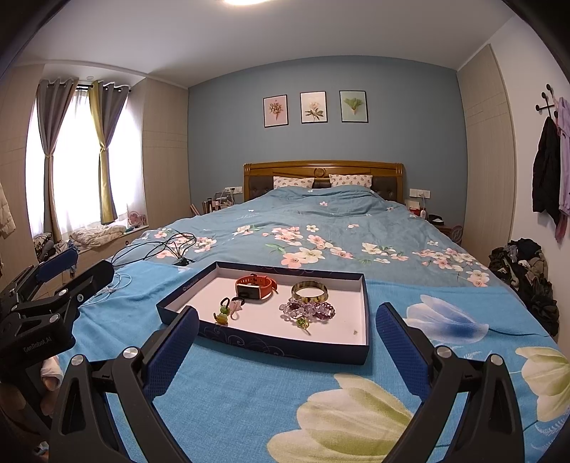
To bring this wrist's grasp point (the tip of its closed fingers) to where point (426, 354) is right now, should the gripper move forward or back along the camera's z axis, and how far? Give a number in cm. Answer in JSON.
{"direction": "back", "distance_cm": 6.8}

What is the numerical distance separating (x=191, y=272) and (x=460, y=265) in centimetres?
88.1

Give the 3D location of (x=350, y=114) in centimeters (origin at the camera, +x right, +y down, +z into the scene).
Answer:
(69.6, -145.1, 200.8)

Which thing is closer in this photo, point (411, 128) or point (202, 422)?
point (202, 422)

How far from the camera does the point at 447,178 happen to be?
1886mm

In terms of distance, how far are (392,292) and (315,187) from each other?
6.563 ft

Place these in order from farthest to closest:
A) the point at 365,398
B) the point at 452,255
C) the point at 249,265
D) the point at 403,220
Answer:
the point at 403,220, the point at 452,255, the point at 249,265, the point at 365,398

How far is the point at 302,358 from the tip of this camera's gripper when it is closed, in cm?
14.0

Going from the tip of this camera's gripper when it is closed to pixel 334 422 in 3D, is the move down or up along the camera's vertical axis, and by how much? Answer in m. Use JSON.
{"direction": "down", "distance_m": 0.123}

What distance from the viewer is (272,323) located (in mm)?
300

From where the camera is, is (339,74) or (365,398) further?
(339,74)

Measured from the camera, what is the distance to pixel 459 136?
1.67 m

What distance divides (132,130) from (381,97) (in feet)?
9.65

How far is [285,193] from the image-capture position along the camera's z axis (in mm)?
2088

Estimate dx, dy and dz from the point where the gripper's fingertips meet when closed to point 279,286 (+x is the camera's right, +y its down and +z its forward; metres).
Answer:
(-0.013, 0.038, 0.273)

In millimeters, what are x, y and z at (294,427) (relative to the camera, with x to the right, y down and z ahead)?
(7, 163, 146)

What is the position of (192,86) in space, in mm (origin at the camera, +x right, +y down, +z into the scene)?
(-1373, -2342, 2330)

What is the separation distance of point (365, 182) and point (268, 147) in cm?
119.8

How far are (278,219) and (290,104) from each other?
1824 millimetres

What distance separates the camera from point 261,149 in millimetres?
2424

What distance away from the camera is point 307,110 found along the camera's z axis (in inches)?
83.62

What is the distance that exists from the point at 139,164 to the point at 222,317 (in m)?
2.59

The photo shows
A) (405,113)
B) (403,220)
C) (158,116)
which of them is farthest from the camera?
(158,116)

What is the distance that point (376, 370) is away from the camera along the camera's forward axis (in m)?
0.20

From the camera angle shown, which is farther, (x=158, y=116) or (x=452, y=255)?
(x=158, y=116)

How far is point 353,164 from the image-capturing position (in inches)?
83.32

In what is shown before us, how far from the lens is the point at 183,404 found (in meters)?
0.16
